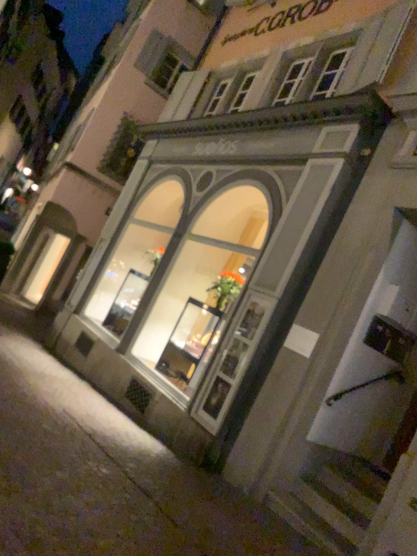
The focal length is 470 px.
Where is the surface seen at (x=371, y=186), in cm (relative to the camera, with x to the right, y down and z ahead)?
(168, -88, 481)

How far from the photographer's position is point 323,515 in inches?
162

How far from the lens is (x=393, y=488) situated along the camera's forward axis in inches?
138

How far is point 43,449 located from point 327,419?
2.72m

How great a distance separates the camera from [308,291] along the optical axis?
499 cm

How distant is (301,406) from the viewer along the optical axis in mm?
4492

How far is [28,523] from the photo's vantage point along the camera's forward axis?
8.00 feet

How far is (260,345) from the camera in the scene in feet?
16.3

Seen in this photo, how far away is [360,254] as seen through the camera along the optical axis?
4633mm

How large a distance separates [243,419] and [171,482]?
113 cm

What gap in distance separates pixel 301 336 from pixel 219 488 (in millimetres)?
1669

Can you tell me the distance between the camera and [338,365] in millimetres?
4629

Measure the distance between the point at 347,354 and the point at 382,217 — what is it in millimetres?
1397

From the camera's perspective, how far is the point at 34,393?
495cm

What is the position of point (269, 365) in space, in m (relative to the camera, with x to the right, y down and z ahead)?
(0.65, 0.98, 4.94)

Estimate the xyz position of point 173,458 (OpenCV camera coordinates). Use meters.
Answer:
(-0.36, 1.97, 4.95)
